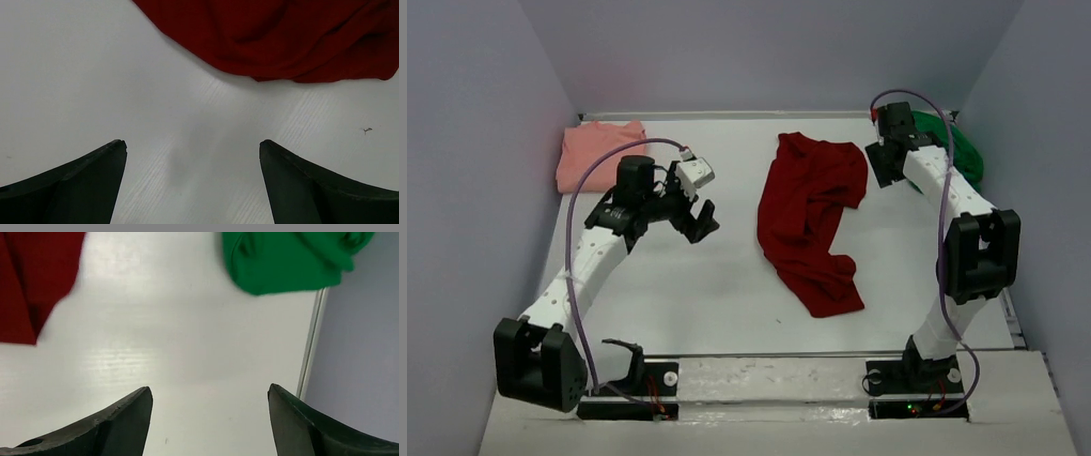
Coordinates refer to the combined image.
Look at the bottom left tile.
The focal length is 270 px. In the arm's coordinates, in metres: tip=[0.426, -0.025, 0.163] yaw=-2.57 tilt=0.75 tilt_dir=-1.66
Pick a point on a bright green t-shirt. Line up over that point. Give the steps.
Bright green t-shirt: at (301, 232)
Where the gripper would land: (146, 341)
Gap right in the picture: about 0.164 m
Gap up in the picture: about 0.102 m
Picture right, in the arm's axes = (cos(yaw), sin(yaw)) = (cos(-2.57), sin(-2.57)) = (-0.841, -0.541)
Picture up, in the arm's axes = (-sin(yaw), cos(yaw)) = (0.541, -0.841)
Move = gap right * picture right + gap up * picture up = 0.164 * (-0.841, -0.541) + 0.102 * (0.541, -0.841) = (-0.083, -0.175) m
Target = tip + move = (0.426, -0.025) + (-0.083, -0.175) = (0.343, -0.200) m
Length of the move = sqrt((-0.083)^2 + (-0.175)^2) = 0.194 m
Lined up before moving (within 0.02 m)? 0.194 >= 0.02, so no
